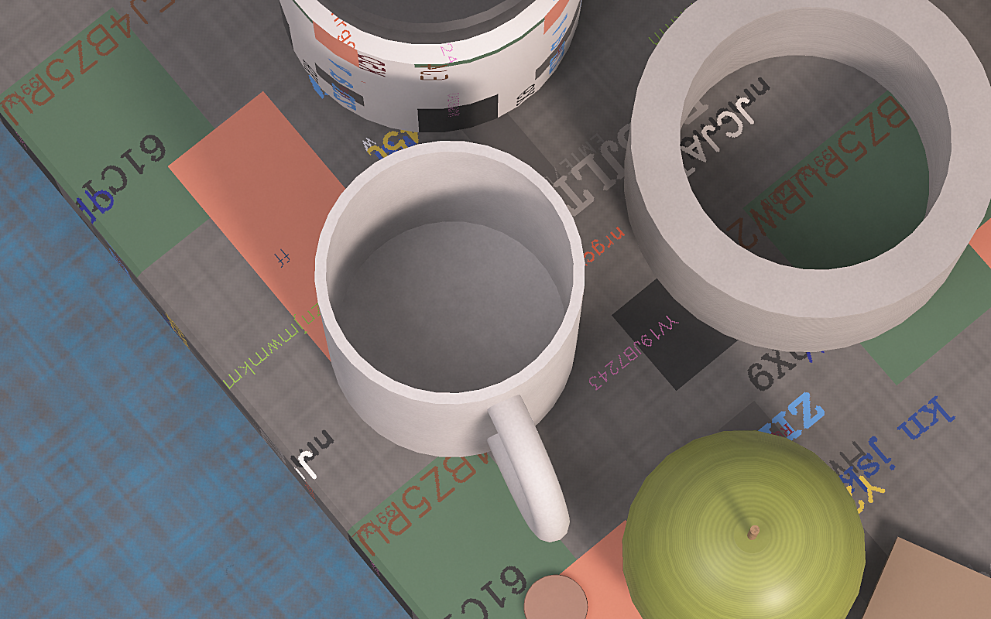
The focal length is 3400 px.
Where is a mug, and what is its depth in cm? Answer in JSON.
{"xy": [456, 309], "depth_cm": 98.2}
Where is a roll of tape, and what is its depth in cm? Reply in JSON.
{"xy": [760, 287], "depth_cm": 93.9}
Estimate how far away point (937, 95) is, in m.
0.96
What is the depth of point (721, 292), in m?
0.94
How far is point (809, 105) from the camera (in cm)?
100.0
